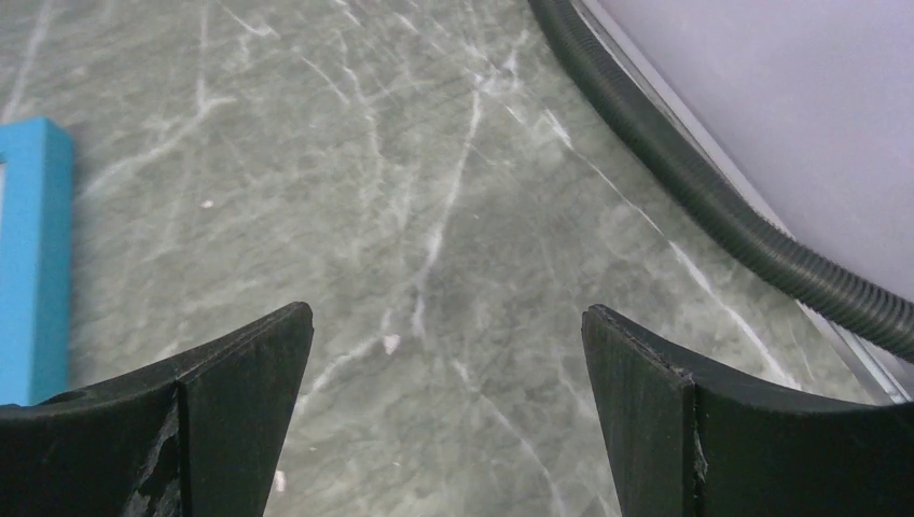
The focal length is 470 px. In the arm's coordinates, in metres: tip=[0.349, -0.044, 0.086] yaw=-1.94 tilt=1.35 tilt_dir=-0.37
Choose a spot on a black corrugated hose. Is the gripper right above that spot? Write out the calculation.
Black corrugated hose: at (871, 311)
Going straight down, the gripper lands at: (458, 375)
Error right in the image: about 0.189 m
Error up in the image: about 0.023 m
Image right, in the arm's axes = (cos(yaw), sin(yaw)) = (cos(-1.94), sin(-1.94)) = (-0.361, -0.933)
Image up, in the arm's axes = (-sin(yaw), cos(yaw)) = (0.933, -0.361)
Move = error right * image right + error up * image up = 0.189 * (-0.361, -0.933) + 0.023 * (0.933, -0.361) = (-0.047, -0.185) m
Goal = tip + move = (0.349, -0.044) + (-0.047, -0.185) = (0.302, -0.229) m
Length of the move = sqrt((-0.047)^2 + (-0.185)^2) = 0.191 m
Lined up (within 0.02 m)? 0.191 >= 0.02, so no
